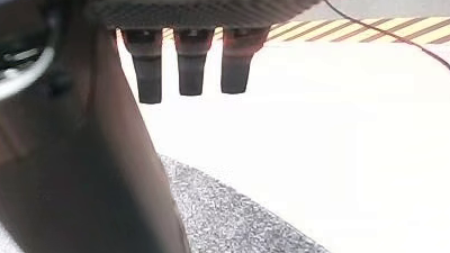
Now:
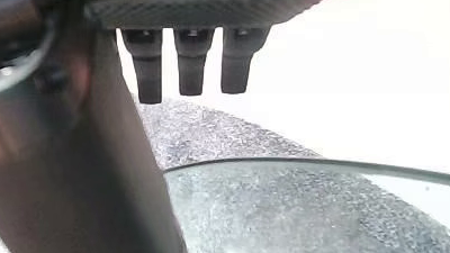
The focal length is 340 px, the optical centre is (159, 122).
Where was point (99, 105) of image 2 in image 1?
on the gripper
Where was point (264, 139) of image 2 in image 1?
[239, 206]
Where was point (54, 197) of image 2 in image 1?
on the gripper
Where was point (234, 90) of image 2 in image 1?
on the gripper
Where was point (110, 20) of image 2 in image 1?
on the gripper
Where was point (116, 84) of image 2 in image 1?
on the gripper
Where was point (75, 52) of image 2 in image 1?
on the gripper
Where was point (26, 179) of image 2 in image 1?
on the gripper
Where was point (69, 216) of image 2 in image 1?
on the gripper
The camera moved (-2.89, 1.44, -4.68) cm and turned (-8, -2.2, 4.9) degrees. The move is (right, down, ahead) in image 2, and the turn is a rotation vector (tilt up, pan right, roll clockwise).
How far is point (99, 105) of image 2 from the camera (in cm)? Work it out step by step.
In image 1: it moves with the camera, so can't triangulate
Depth by eye ≈ 6.0 cm
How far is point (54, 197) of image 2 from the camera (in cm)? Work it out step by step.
In image 1: it moves with the camera, so can't triangulate
Depth by eye ≈ 5.8 cm
